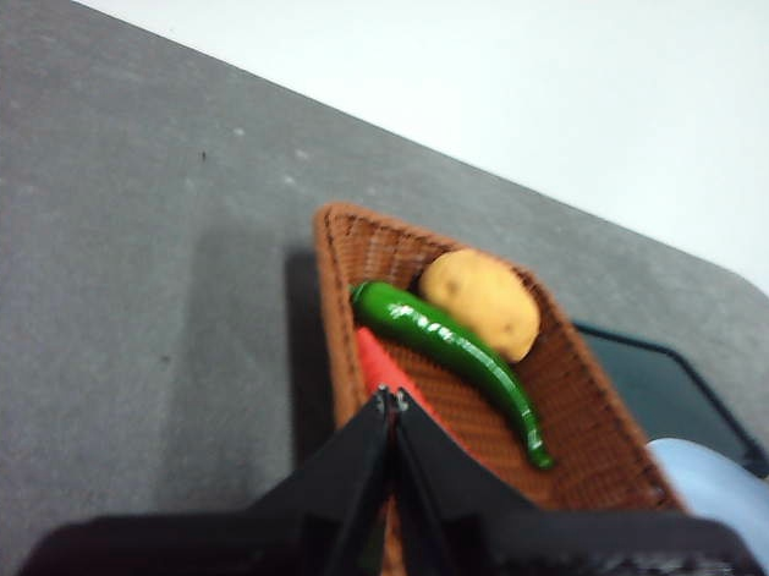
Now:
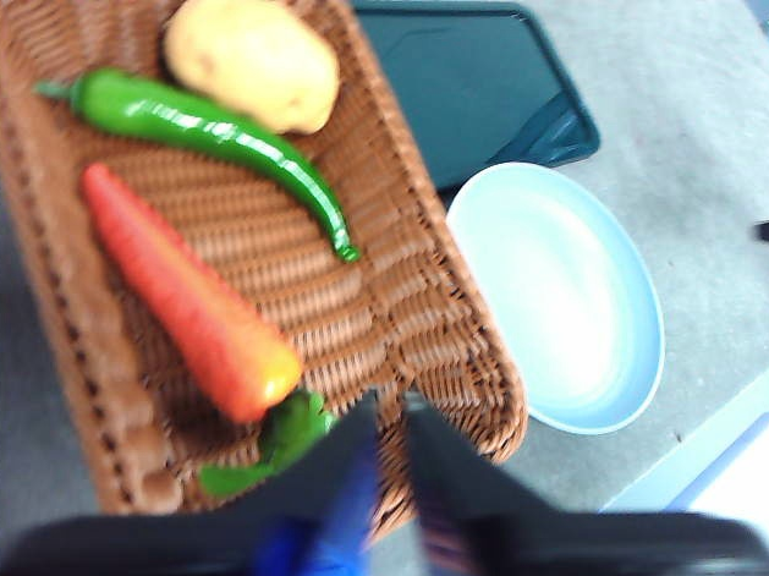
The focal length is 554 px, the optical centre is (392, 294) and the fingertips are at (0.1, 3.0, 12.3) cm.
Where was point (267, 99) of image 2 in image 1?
[488, 320]
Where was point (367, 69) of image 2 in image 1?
[563, 321]
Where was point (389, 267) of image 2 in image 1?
[585, 478]
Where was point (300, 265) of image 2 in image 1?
[496, 458]
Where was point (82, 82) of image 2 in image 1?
[366, 284]
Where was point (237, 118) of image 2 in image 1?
[463, 329]
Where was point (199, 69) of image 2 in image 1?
[446, 290]
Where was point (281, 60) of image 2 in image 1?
[505, 295]
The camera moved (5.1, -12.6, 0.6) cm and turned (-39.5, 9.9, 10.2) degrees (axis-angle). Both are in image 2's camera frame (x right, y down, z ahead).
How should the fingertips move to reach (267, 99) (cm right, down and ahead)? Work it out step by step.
Match in image 1: (488, 320)
Lens distortion: small
Corrected for the turn = (488, 320) rotated by (39.5, -9.9, -10.2) degrees = (362, -130)
Disparity in y = -130 - 99 = -229 px
Pixels from centre = -130 - 294 = -424 px
Depth = (focal length × move down - pixels from centre × move ahead) / disparity = (554 × (-12.6) - (-424) × 0.6) / (-229) = (-6980.4 - (-254.4)) / (-229) = -6726 / (-229) = 29.4 cm
Right of the camera = (x - centre x) × depth / focal length = (267 - 392) × 29.4 / 554 = -6.6 cm
Down from the camera = (y - centre y) × depth / focal length = (99 - 294) × 29.4 / 554 = -10.3 cm
Offset = (right, down, depth) - fingertips = (-6.6, -10.3, 29.4) - (0.1, 3.0, 12.3) = (-6.7, -13.3, 17.1) cm
Between the fingers? no
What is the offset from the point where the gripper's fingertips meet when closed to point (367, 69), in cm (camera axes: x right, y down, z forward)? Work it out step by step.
Match in image 1: (563, 321)
Lens distortion: small
Corrected for the turn = (563, 321) rotated by (39.5, -9.9, -10.2) degrees = (452, -142)
Disparity in y = -142 - 69 = -211 px
Pixels from centre = -142 - 294 = -436 px
Depth = (focal length × move down - pixels from centre × move ahead) / disparity = (554 × (-12.6) - (-436) × 0.6) / (-211) = (-6980.4 - (-261.6)) / (-211) = -6718.8 / (-211) = 31.8 cm
Right of the camera = (x - centre x) × depth / focal length = (367 - 392) × 31.8 / 554 = -1.4 cm
Down from the camera = (y - centre y) × depth / focal length = (69 - 294) × 31.8 / 554 = -12.9 cm
Offset = (right, down, depth) - fingertips = (-1.4, -12.9, 31.8) - (0.1, 3.0, 12.3) = (-1.5, -15.9, 19.5) cm
Between the fingers? no
